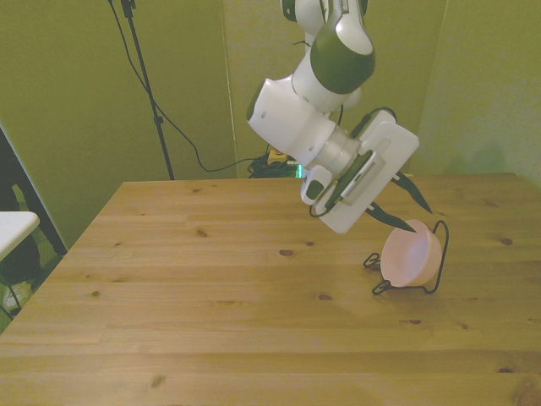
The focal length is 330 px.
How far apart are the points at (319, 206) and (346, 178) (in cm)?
6.3
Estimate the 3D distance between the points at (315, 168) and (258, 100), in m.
0.134
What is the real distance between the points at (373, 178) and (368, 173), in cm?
1.2
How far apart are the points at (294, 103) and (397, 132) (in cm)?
16.3
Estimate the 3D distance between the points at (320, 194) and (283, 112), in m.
0.140
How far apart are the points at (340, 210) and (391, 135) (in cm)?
14.1
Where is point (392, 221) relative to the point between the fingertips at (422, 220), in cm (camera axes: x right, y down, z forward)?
-5.3, 0.1, -0.7
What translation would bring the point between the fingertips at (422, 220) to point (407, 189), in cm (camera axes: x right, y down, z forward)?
-3.6, -5.1, -2.5
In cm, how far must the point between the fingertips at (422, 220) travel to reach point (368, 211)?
9.6
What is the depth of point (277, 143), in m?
0.514
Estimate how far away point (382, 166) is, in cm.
52.6
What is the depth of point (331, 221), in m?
0.558
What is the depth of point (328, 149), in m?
0.500
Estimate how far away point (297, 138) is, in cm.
49.8
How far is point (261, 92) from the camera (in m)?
0.494
